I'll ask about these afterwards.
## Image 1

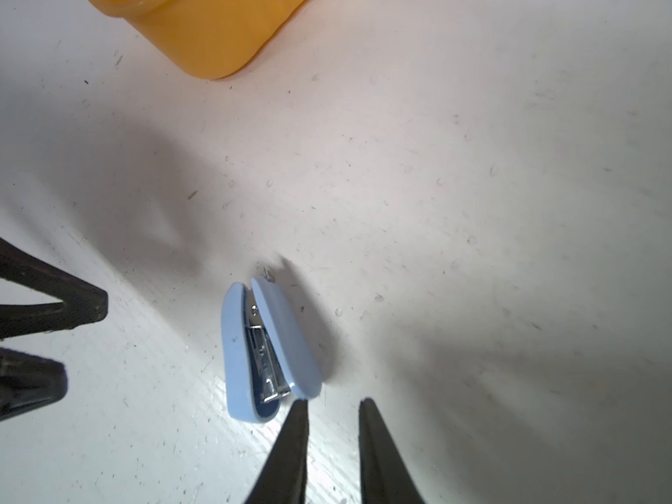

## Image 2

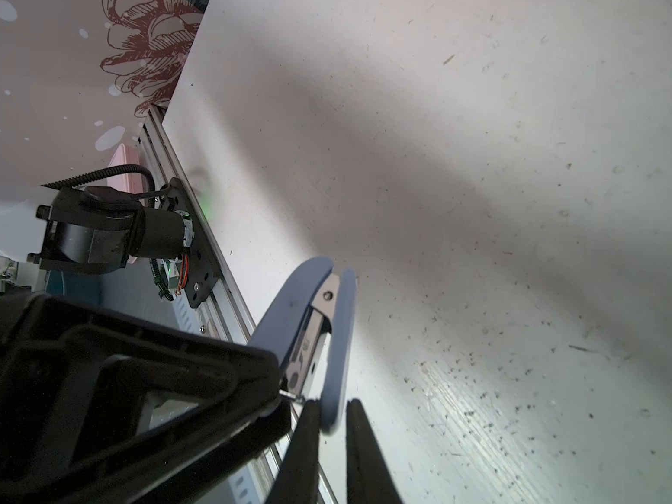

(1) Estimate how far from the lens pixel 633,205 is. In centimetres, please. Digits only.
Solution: 14.4
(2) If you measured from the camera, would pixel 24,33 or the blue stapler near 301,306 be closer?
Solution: blue stapler near 301,306
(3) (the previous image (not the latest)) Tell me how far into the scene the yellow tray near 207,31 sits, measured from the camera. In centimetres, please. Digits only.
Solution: 16.3
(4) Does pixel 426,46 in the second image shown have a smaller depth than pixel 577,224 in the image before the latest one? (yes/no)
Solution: no
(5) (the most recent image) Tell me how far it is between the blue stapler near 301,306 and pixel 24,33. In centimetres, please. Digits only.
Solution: 62.4
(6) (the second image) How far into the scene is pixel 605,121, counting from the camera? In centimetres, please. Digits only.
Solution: 15.3
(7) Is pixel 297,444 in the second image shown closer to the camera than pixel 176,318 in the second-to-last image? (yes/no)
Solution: yes
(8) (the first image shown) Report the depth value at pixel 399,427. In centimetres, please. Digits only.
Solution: 13.1
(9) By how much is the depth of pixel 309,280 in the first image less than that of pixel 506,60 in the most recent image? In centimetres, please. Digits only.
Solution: 2.8
